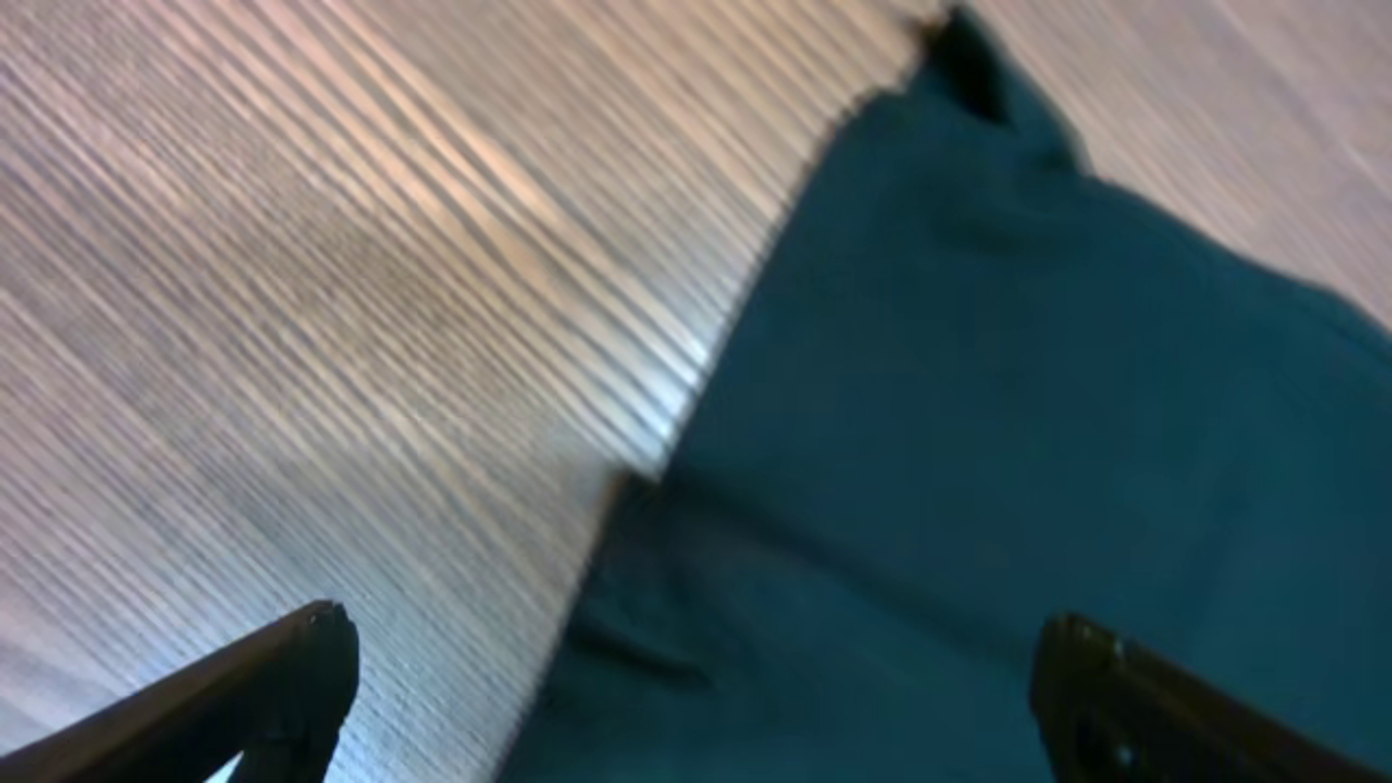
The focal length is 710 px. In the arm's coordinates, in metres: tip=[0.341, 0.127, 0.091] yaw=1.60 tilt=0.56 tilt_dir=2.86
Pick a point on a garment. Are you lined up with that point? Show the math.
Garment: pixel (1040, 416)
Going straight down, the gripper lands at: (622, 544)
Offset right in the picture ≈ 0.128 m
Offset up in the picture ≈ 0.037 m
Picture right, in the arm's axes = (cos(yaw), sin(yaw)) = (cos(1.60), sin(1.60)) = (-0.029, 1.000)
Picture up, in the arm's axes = (-sin(yaw), cos(yaw)) = (-1.000, -0.029)
Move = offset right * picture right + offset up * picture up = 0.128 * (-0.029, 1.000) + 0.037 * (-1.000, -0.029) = (-0.041, 0.127) m
Goal = tip + move = (0.341, 0.127) + (-0.041, 0.127) = (0.300, 0.254) m
Length of the move = sqrt((-0.041)^2 + 0.127^2) = 0.133 m
Lined up (within 0.02 m)? 0.133 >= 0.02, so no
